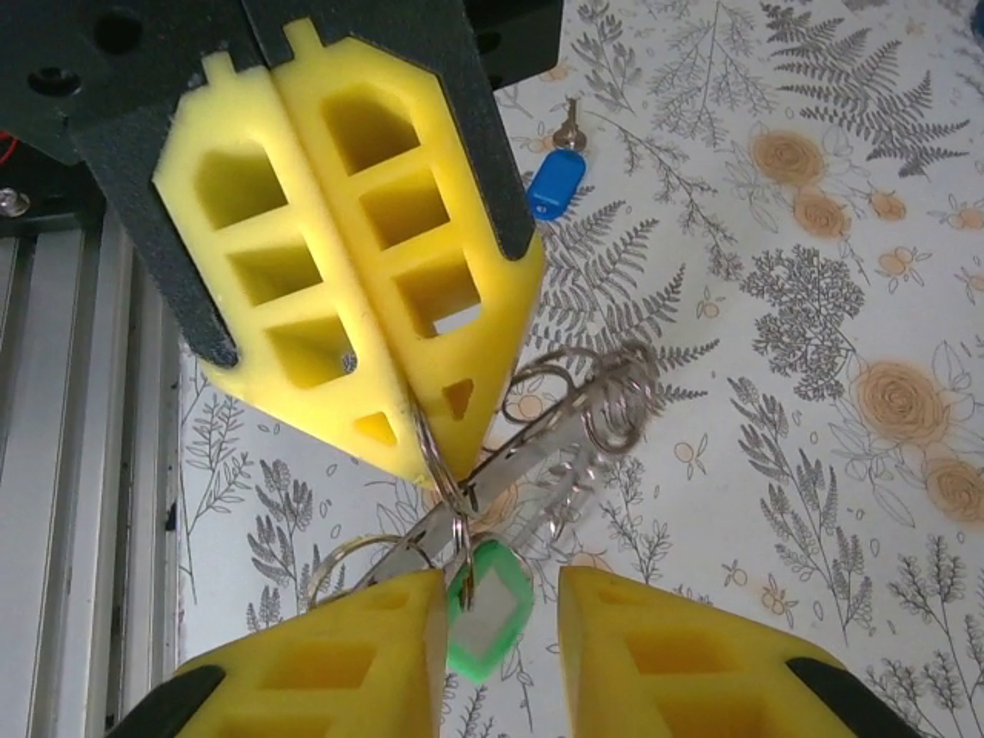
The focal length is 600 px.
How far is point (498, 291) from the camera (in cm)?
8.4
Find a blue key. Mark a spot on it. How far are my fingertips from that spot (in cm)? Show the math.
Where the fingertips would meet: at (504, 597), depth ≈ 9.3 cm
Blue key: at (551, 182), depth ≈ 30.7 cm
Ahead = object depth − fingertip depth = 30.7 − 9.3 = 21.4 cm
Right of the fingertips ≈ 2.7 cm
Down from the fingertips ≈ -13.1 cm
Total distance = √(ahead² + right² + down²) = √(21.4² + 2.7² + (-13.1)²) = 25.2 cm
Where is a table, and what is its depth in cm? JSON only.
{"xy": [800, 306], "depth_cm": 28.5}
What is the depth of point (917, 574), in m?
0.23
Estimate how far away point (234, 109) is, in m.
0.07
